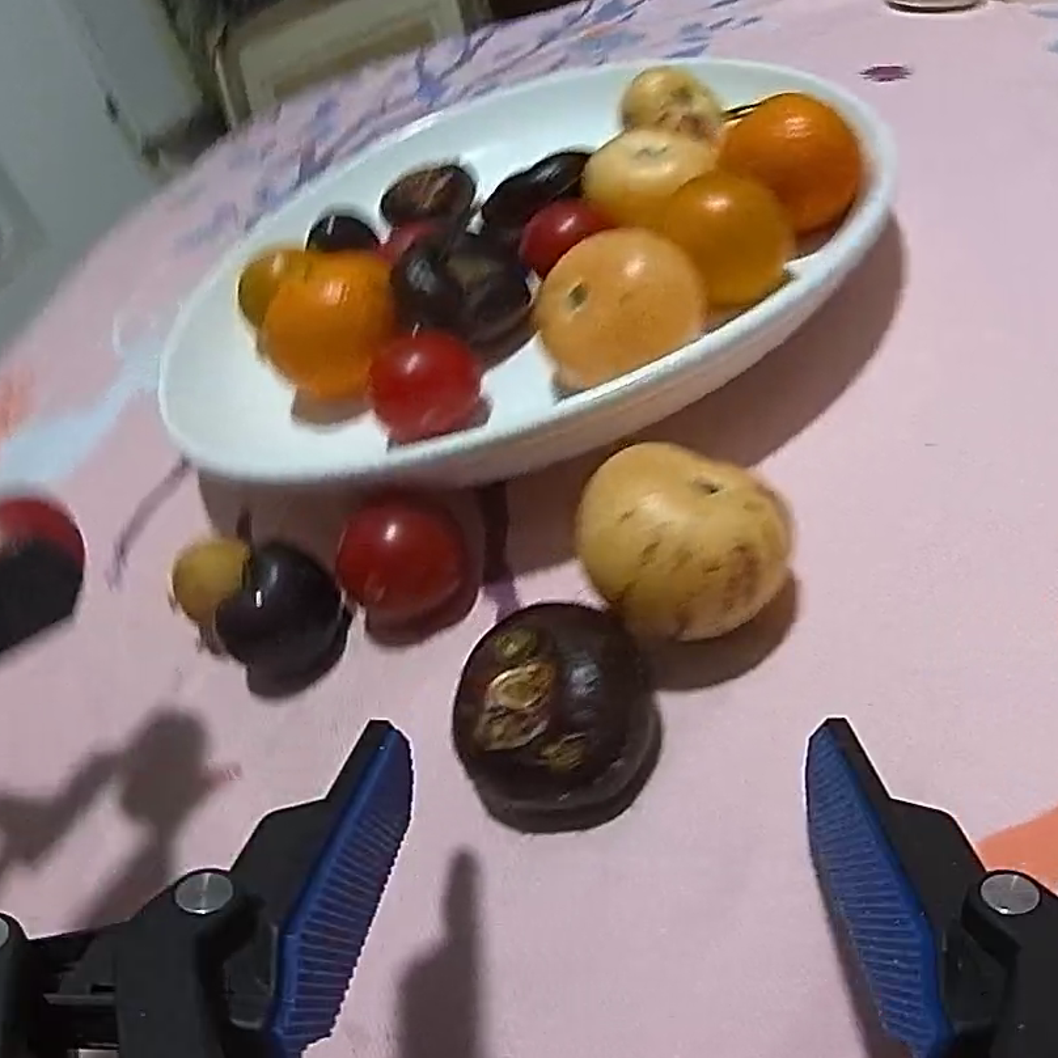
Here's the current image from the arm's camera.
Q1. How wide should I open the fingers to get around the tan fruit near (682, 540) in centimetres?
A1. About 3.9cm

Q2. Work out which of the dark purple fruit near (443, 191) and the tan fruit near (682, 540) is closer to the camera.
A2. The tan fruit

